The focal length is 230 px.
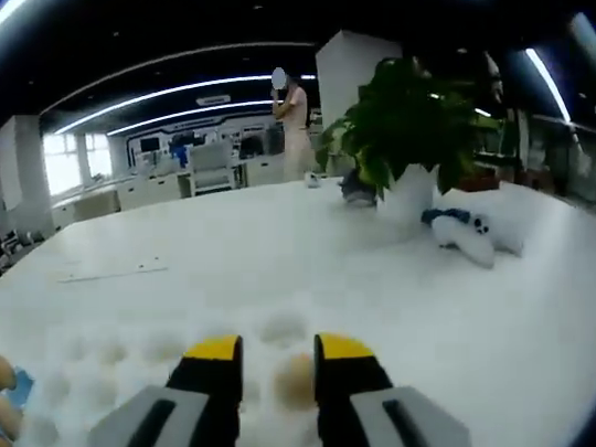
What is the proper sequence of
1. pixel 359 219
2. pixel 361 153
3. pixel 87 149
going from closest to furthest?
pixel 361 153, pixel 359 219, pixel 87 149

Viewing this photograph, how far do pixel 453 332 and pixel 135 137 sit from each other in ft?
24.32

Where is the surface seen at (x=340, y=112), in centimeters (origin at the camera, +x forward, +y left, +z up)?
(290.4, -60.8, 153.4)

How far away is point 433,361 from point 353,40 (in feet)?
11.46

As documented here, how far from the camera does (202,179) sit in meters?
2.27

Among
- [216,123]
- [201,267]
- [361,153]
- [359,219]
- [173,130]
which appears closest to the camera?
[201,267]

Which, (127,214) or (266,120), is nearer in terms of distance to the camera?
(127,214)

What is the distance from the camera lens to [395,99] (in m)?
0.34

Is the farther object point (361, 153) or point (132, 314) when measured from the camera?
point (361, 153)

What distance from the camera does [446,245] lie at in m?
0.35

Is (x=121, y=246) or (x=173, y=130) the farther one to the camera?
(x=173, y=130)

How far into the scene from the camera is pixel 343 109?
2817 millimetres

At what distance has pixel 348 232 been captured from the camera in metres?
0.44

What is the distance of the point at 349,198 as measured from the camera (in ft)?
2.07

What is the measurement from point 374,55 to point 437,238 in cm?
324.5

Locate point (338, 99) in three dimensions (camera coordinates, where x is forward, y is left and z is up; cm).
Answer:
(288.6, -59.1, 172.6)

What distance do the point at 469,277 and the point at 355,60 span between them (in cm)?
317.4

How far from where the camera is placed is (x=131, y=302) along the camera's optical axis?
0.811 ft

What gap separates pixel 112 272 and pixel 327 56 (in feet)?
12.26

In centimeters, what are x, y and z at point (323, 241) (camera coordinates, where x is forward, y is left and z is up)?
(40.8, -4.6, -3.1)

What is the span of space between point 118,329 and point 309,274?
0.26m

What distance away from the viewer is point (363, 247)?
37.4 cm

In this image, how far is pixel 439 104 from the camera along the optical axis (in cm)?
30.5
